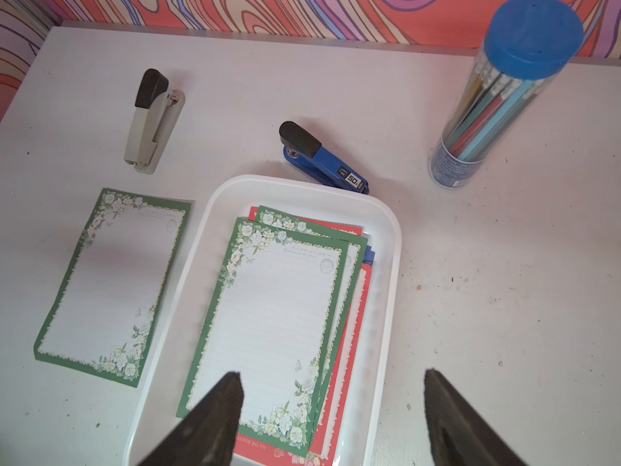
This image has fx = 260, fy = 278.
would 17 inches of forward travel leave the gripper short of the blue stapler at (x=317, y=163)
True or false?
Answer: false
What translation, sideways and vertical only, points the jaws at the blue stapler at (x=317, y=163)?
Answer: left by 1.1 inches and up by 0.2 inches
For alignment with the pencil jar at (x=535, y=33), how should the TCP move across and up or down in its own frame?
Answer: right by 6.2 inches and up by 5.0 inches
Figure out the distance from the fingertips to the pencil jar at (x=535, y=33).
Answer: 11.0 inches
